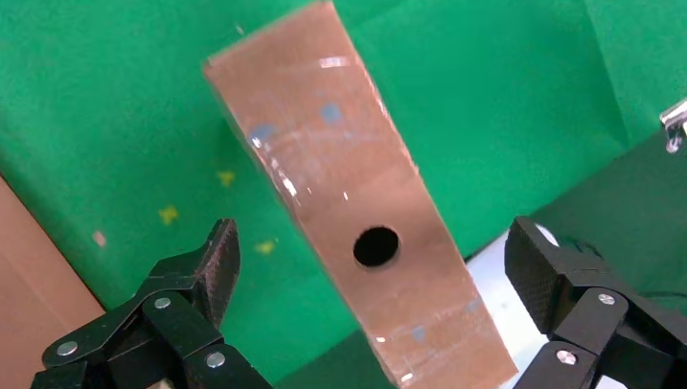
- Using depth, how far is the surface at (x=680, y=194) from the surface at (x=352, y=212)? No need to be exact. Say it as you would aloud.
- fifty-seven centimetres
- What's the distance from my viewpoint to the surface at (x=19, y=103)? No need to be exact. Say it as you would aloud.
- thirty centimetres
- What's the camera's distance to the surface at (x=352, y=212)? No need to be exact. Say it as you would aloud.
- sixteen centimetres
